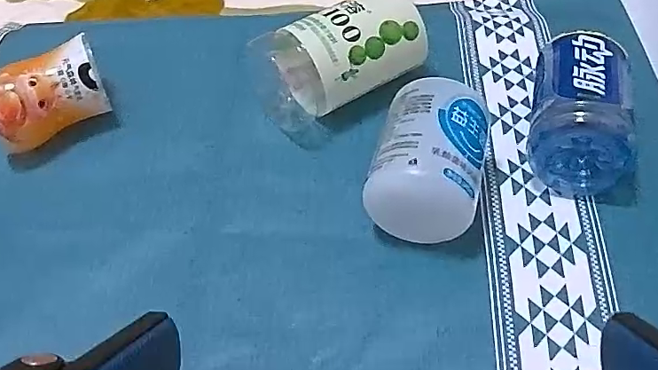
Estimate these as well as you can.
- Sweeping the green-dotted cup @ (345, 57) closer to the blue cup @ (584, 114): fingers go on which side of the green-dotted cup @ (345, 57), left or right, in the camera view?
(A) right (B) left
- B
- With a gradient filter shading the upper part of the frame, which of the green-dotted cup @ (345, 57) or the blue cup @ (584, 114) receives heavier shading?
(A) the green-dotted cup (B) the blue cup
- A
- Tap the green-dotted cup @ (345, 57) on its right side, camera view. Does the green-dotted cup @ (345, 57) end up farther or closer, relative to the blue cup @ (584, 114)?
(A) closer (B) farther
- B
